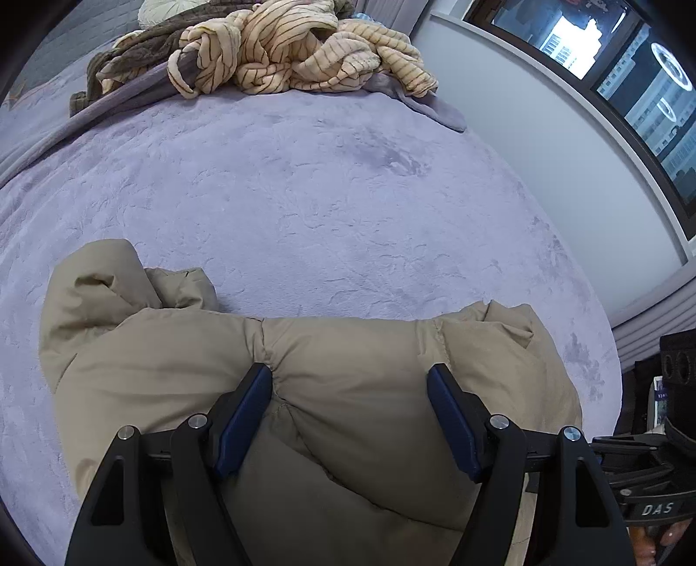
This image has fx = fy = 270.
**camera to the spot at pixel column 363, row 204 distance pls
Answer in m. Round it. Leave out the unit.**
0.28

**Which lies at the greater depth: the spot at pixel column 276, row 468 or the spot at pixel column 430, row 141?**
spot at pixel column 430, row 141

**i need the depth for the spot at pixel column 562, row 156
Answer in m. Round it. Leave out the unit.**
0.48

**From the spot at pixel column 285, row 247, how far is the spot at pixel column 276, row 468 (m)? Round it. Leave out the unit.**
0.17

